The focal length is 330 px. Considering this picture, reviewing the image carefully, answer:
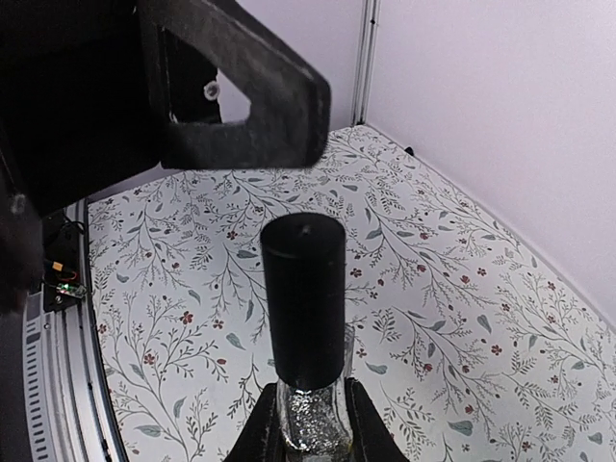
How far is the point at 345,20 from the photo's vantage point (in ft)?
2.215

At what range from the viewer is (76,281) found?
0.415 meters

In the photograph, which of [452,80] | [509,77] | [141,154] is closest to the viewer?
[141,154]

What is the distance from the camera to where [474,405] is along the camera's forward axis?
1.068ft

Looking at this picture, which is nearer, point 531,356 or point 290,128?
point 290,128

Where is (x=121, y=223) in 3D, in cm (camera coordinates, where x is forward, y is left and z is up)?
(53.4, 34.3, 0.9)

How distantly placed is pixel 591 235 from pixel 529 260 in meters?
0.127

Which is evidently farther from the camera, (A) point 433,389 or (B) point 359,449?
(A) point 433,389

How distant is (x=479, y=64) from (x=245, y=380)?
2.137 ft

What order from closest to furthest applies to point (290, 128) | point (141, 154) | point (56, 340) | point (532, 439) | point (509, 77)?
point (290, 128), point (141, 154), point (532, 439), point (56, 340), point (509, 77)

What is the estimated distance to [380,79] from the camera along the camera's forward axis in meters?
0.760

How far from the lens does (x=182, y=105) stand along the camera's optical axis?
3.46 inches

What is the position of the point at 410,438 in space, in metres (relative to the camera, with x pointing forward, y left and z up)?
(0.302, -0.113, -0.233)

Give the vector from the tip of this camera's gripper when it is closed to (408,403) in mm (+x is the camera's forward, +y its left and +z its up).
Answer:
(240, -115, -151)

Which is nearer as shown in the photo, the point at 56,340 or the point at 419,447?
the point at 419,447

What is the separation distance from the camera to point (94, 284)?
432mm

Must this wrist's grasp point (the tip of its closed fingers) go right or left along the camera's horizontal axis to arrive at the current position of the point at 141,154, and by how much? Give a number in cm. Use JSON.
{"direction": "left", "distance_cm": 5.8}

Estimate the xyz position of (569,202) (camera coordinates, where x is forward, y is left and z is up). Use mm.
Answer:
(444, -452, 46)

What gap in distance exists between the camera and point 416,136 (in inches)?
28.85

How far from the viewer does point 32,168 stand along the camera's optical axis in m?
0.072

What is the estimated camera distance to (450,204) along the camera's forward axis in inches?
23.74

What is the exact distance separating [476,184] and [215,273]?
1.768ft

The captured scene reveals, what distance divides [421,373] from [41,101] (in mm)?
422

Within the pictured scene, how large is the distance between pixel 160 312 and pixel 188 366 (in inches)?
3.69

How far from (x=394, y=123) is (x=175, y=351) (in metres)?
0.703

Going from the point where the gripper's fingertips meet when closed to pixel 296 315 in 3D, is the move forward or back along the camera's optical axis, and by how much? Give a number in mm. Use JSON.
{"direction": "back", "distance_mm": 39}

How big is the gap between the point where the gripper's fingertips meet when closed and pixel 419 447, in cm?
30.1
